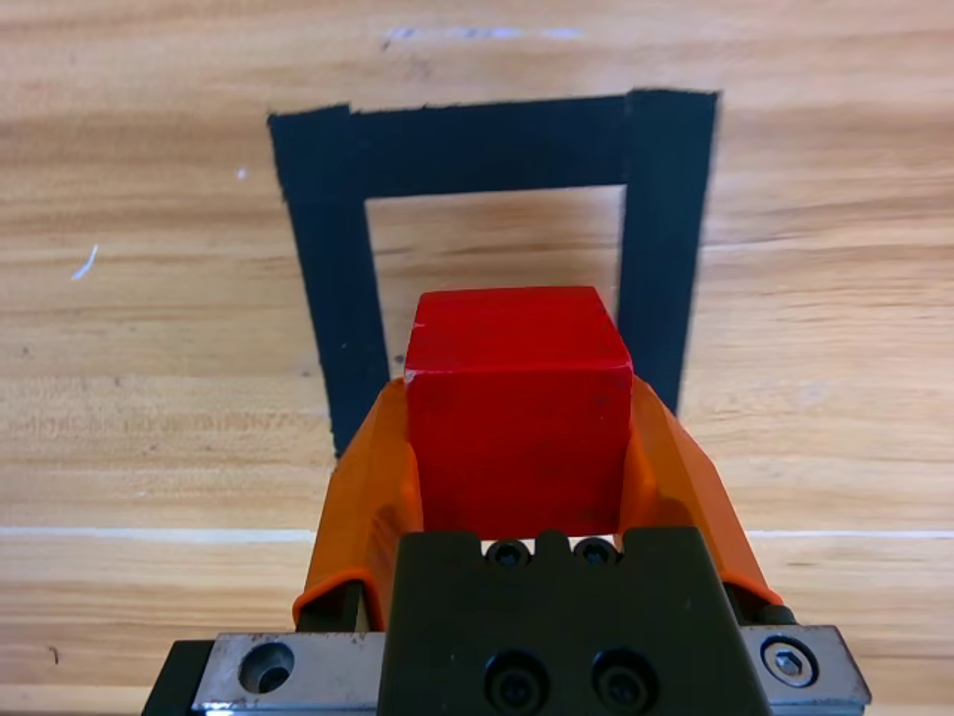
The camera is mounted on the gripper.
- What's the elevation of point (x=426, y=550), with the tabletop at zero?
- 87 millimetres.
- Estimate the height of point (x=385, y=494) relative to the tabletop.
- 66 millimetres.
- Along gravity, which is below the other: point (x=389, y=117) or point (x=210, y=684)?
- Point (x=389, y=117).
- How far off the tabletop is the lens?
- 144 millimetres.
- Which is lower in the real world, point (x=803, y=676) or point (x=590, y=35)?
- Point (x=590, y=35).
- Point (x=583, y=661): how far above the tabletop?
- 103 millimetres.
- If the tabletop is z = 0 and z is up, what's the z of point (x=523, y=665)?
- 102 millimetres.
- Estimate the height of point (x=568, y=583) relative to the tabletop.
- 92 millimetres.
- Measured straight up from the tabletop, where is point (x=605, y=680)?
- 104 millimetres.
